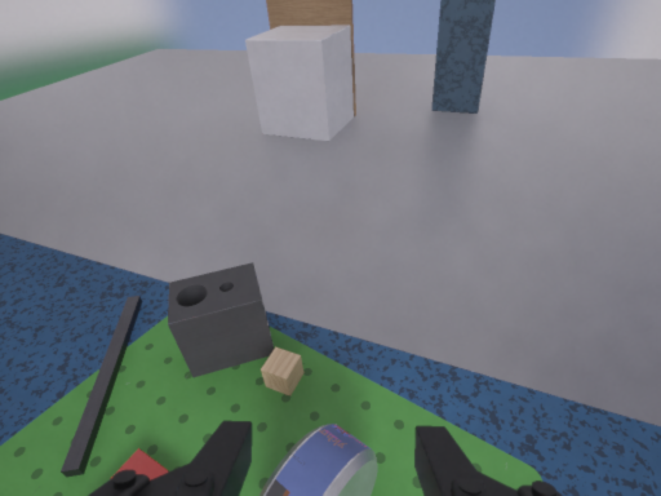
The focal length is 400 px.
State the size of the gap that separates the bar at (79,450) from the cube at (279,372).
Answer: 0.136 metres
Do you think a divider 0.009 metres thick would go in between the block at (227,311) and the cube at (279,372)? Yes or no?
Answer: Yes
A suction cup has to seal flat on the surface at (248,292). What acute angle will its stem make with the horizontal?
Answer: 90 degrees
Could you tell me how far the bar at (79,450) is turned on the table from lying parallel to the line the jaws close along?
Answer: 81 degrees
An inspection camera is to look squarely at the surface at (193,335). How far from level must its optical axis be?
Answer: 0 degrees
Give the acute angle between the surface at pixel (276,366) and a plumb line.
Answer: 89 degrees
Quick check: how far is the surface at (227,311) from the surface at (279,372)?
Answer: 0.065 metres
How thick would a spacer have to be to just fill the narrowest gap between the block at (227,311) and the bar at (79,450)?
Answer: 0.063 metres
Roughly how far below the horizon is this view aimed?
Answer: 38 degrees
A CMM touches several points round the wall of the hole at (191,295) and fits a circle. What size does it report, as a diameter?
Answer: 0.026 metres
